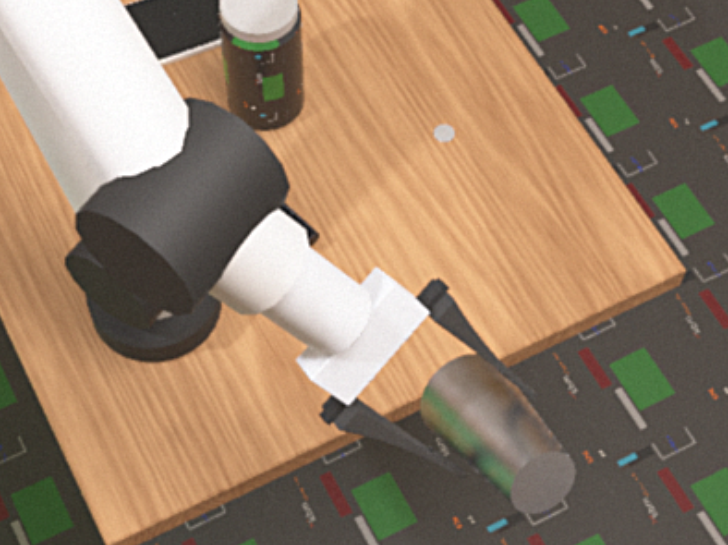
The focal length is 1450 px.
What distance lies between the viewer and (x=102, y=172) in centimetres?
79.6

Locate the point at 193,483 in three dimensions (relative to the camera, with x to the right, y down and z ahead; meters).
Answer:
(-0.135, 0.166, 1.134)

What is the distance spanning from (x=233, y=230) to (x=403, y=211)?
0.478 meters

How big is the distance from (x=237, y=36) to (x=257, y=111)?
0.095 m

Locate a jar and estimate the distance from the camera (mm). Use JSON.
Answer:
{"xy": [263, 50], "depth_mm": 1194}

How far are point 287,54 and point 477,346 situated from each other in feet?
1.248

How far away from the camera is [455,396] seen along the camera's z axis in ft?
3.288

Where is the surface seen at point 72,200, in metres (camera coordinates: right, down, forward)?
(-0.210, -0.052, 1.046)

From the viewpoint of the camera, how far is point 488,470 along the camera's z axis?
0.964 metres

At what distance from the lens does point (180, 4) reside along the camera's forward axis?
4.458 feet

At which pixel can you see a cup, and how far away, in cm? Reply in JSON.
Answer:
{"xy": [497, 433], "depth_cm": 96.4}

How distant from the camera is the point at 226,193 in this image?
788 millimetres

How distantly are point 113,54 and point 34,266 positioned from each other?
48.5 cm

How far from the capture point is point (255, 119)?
4.195ft

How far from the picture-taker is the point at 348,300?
0.871m

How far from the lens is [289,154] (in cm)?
128.8
